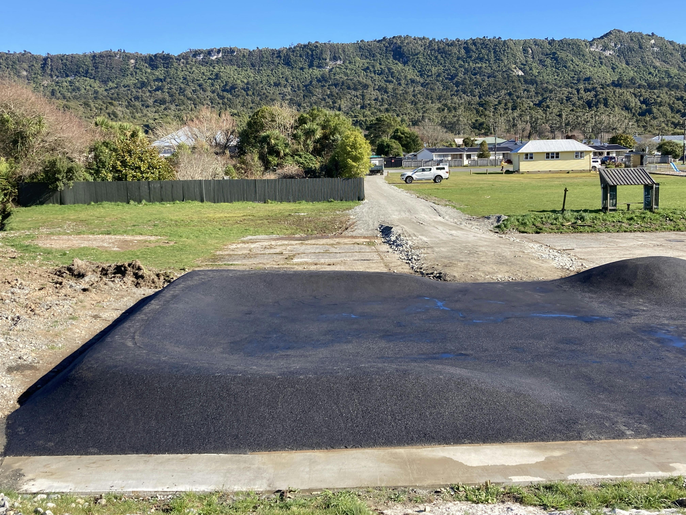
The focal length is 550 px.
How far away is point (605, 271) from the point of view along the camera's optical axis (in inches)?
497

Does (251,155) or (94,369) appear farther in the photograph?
(251,155)

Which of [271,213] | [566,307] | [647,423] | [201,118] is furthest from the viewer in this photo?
[201,118]

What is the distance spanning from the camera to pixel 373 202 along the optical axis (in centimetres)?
3375

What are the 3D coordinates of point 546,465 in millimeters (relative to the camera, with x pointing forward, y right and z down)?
(5156, 1896, 1934)

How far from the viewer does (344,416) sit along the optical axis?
6047 mm

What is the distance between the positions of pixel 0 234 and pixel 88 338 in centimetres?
1625

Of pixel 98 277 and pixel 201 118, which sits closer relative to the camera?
pixel 98 277

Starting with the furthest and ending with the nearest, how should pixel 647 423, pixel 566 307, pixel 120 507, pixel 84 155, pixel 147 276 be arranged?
1. pixel 84 155
2. pixel 147 276
3. pixel 566 307
4. pixel 647 423
5. pixel 120 507

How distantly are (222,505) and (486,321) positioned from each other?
6618 millimetres

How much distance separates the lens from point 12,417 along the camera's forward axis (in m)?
6.69

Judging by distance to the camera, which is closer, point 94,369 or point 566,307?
point 94,369

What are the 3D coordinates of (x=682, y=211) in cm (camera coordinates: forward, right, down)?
(2433, 1491, -201)

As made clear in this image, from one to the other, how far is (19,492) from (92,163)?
119 ft

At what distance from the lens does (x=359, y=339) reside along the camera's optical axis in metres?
8.99

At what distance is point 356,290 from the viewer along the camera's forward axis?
39.9ft

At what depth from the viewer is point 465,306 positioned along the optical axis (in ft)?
36.3

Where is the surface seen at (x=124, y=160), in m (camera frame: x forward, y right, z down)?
(37.03, -14.63, -6.51)

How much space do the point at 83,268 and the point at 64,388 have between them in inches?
328

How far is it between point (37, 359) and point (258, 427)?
464 centimetres

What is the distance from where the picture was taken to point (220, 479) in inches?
201

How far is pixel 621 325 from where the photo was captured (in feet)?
31.5

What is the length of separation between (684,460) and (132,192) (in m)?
35.5
